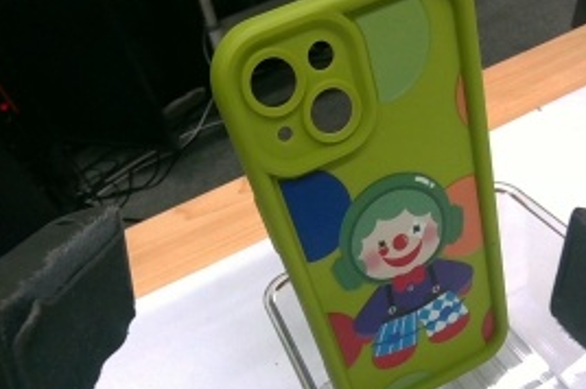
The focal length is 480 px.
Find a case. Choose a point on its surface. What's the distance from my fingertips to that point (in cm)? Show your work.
Where the fingertips would meet: at (350, 255), depth ~ 11.2 cm
Case: at (377, 191), depth ~ 14.8 cm
Ahead = object depth - fingertip depth = 14.8 - 11.2 = 3.6 cm
Right of the fingertips ~ 1.2 cm
Down from the fingertips ~ -1.9 cm
Total distance = sqrt(ahead**2 + right**2 + down**2) = sqrt(3.6**2 + 1.2**2 + (-1.9)**2) = 4.2 cm
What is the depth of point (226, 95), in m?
0.12
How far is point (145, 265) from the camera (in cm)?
32.6
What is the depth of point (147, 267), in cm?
32.3
